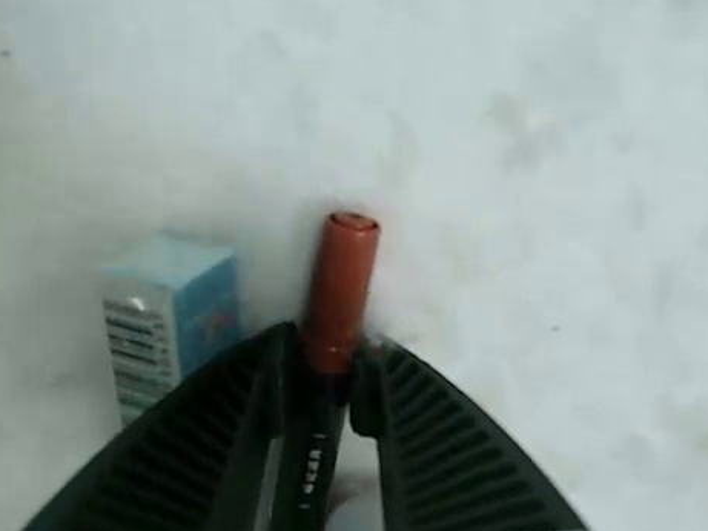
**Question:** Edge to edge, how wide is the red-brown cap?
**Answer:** Width-wise, the red-brown cap comes in at 11 millimetres.

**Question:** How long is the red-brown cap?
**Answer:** The longest side of the red-brown cap is approximately 32 millimetres.

